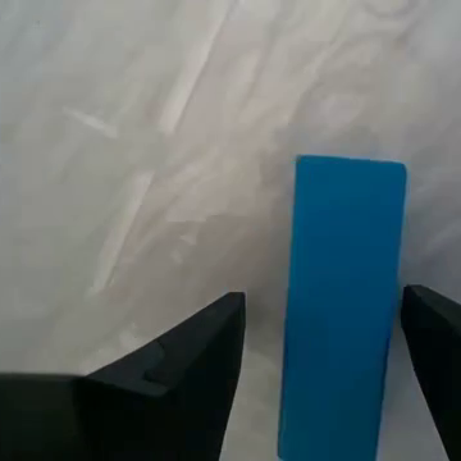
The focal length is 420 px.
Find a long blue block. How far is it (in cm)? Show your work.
Pixel: (348, 204)
Endpoints: (286, 307), (395, 314)
Span in pixels = sqrt((395 - 286)^2 + (314 - 307)^2) = 109 px
Physical span: about 2.4 cm
Depth = focal length * physical span / span in pixels = 420 * 2.4 / 109 = 9.2 cm
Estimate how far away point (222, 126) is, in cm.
10.1
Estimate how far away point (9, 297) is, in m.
0.12
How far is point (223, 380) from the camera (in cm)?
8.1
